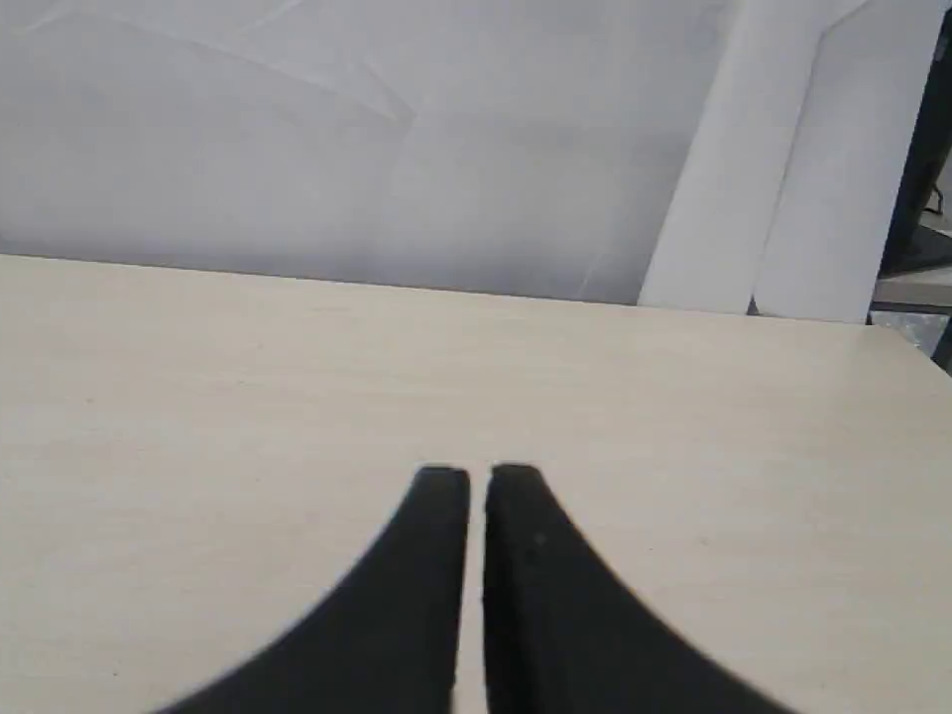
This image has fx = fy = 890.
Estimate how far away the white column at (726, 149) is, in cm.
73.4
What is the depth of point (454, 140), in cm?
70.1
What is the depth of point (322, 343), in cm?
61.5
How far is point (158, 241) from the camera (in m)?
0.708
